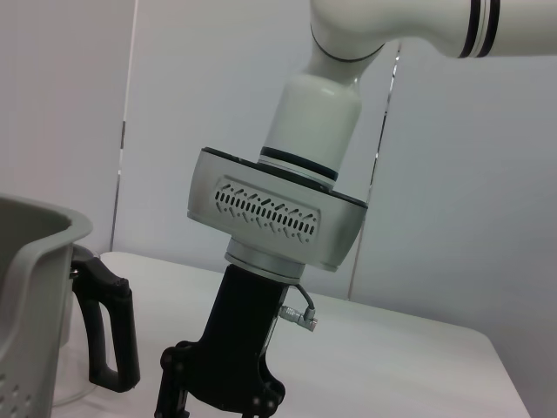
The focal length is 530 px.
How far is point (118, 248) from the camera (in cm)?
85.0
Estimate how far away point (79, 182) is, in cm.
72.5
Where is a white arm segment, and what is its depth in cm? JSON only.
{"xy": [319, 106], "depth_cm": 33.5}
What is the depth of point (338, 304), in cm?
77.6
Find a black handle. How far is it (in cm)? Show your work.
Pixel: (97, 286)
Endpoints: (95, 257), (121, 392)
Apparent size = √((121 - 95)² + (392 - 257)²) = 137 px
Real size ≈ 11.1 cm
Distance = focal length × real size / apparent size = 530 × 11.1 / 137 = 42.9 cm
